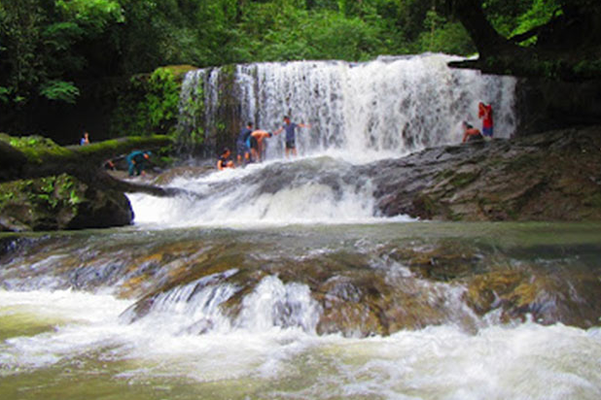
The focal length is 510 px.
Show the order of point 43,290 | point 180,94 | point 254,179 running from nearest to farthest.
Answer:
point 43,290 < point 254,179 < point 180,94

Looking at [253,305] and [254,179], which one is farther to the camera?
[254,179]

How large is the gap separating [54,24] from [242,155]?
7.53 meters

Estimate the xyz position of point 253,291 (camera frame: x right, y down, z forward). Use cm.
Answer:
(-38, 73, 417)

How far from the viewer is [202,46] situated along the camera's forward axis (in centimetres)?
2476

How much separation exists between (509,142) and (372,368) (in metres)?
8.97

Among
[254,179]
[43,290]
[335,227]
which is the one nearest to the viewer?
[43,290]

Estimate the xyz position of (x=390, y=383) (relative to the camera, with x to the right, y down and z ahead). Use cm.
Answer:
(47, 96, 271)

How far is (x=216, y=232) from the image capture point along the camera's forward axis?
776cm

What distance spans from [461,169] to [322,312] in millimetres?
6836

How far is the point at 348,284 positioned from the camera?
419cm

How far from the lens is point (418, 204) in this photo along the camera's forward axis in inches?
368

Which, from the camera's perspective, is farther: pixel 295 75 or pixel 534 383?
pixel 295 75

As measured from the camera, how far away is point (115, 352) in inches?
133

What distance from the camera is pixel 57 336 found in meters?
3.80

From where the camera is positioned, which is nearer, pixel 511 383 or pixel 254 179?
pixel 511 383

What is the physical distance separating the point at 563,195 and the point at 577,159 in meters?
1.26

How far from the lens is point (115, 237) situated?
768 cm

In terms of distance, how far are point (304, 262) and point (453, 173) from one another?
5.88 meters

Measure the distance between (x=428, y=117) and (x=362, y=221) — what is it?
7989 mm

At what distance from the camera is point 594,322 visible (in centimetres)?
364

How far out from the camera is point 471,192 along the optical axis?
29.9 feet

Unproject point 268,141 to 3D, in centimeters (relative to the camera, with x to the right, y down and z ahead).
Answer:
(-111, -210, 1793)
